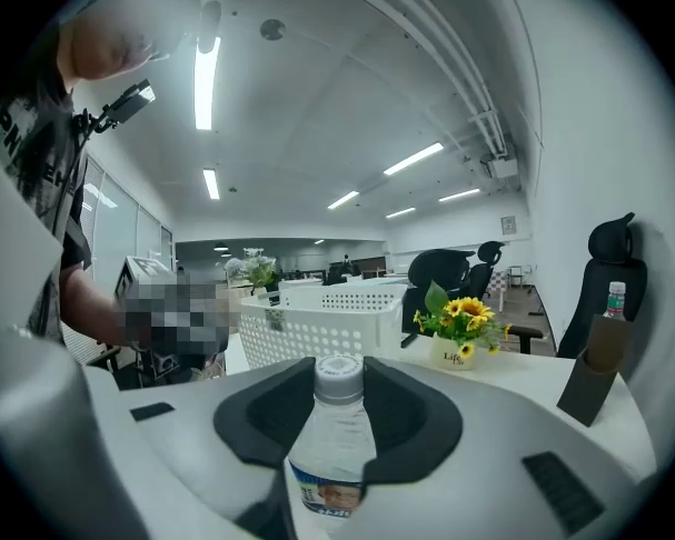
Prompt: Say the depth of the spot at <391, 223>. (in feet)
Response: 22.8 ft

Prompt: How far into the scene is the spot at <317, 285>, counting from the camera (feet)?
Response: 2.2 ft

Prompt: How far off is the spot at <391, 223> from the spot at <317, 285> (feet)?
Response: 23.1 ft

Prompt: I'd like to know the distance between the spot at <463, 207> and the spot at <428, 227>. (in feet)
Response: 4.8 ft

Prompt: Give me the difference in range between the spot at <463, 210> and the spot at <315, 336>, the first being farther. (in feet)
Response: 15.0 ft

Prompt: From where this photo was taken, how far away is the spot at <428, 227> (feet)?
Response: 19.3 ft

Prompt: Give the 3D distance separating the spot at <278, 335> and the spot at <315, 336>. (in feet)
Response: 0.3 ft

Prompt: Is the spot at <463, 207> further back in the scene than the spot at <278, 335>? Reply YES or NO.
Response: YES

